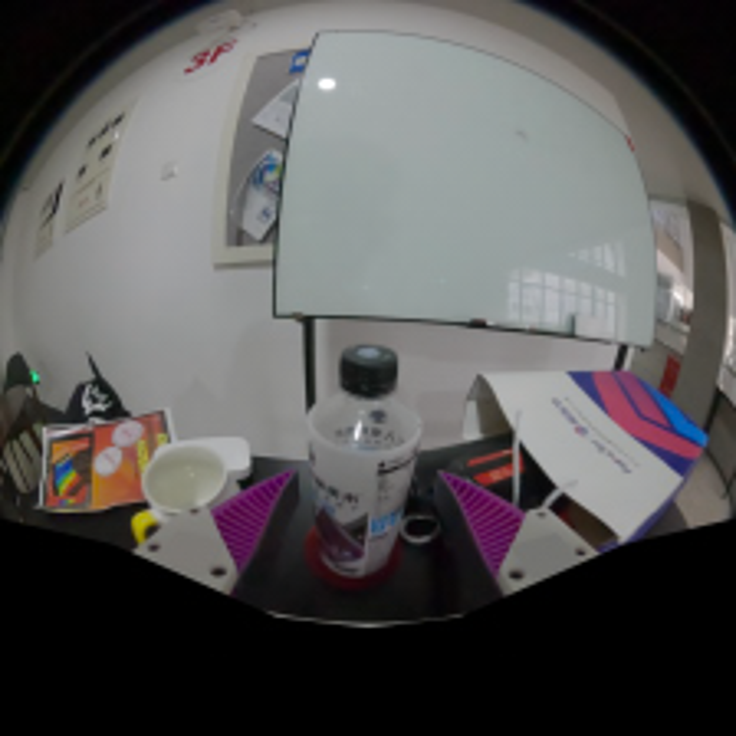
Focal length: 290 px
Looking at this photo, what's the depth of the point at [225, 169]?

Approximately 744 mm.

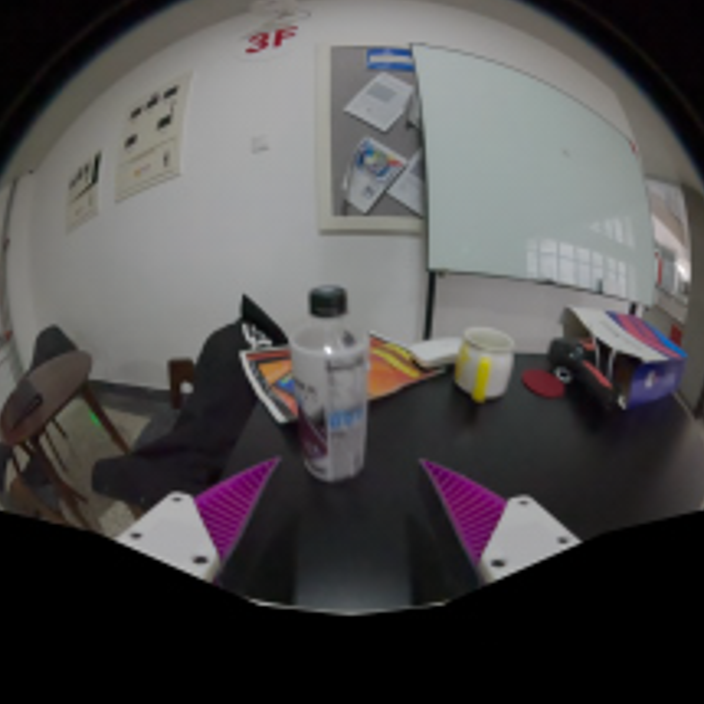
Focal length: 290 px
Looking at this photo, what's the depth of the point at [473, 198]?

Approximately 673 mm.

